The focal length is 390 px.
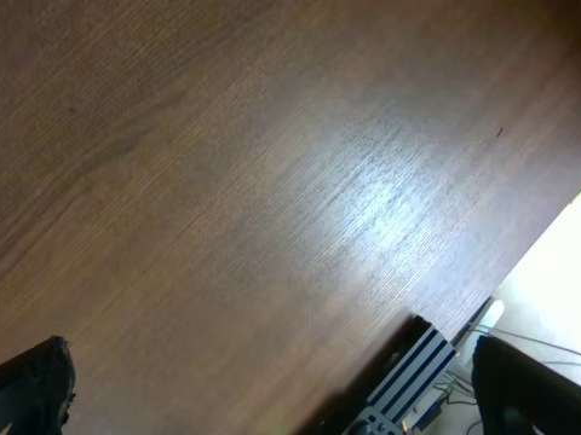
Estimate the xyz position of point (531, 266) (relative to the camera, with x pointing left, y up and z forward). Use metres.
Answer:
(-0.304, -0.062, 0.516)

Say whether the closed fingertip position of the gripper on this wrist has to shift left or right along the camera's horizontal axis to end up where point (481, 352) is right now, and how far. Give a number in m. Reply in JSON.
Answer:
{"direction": "right", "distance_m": 0.051}

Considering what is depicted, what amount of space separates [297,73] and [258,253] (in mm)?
157

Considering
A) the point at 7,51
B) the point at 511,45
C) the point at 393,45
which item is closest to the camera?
the point at 7,51

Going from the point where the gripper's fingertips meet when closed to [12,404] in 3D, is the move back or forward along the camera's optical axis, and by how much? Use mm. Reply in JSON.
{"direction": "back", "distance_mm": 24}

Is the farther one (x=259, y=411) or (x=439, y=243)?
(x=439, y=243)

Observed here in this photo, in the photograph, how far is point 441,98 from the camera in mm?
390

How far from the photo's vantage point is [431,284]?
43.5 cm

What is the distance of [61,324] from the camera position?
0.965ft

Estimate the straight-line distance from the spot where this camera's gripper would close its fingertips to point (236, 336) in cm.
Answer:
27.5

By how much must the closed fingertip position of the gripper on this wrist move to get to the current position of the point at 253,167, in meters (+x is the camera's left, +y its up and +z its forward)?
(0.024, 0.077, 0.235)

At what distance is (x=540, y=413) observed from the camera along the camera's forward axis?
0.075 metres

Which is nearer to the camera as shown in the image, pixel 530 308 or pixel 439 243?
pixel 439 243

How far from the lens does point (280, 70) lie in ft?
1.055

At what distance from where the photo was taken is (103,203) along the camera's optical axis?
289 millimetres

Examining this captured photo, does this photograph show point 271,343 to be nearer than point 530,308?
Yes

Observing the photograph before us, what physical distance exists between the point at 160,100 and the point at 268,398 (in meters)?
0.292

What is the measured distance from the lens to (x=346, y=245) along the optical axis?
38.2 centimetres

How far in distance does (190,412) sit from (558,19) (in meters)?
0.541

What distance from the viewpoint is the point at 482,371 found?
93mm

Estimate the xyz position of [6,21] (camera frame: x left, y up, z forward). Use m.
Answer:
(0.187, 0.130, 0.243)

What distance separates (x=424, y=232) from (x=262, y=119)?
0.688 ft

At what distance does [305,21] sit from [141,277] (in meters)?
0.249

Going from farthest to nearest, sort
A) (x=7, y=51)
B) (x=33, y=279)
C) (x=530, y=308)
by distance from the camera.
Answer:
1. (x=530, y=308)
2. (x=33, y=279)
3. (x=7, y=51)

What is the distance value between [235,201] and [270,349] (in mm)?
149

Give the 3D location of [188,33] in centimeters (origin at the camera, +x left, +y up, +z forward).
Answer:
(7.7, 13.8, 28.8)

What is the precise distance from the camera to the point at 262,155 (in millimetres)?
330
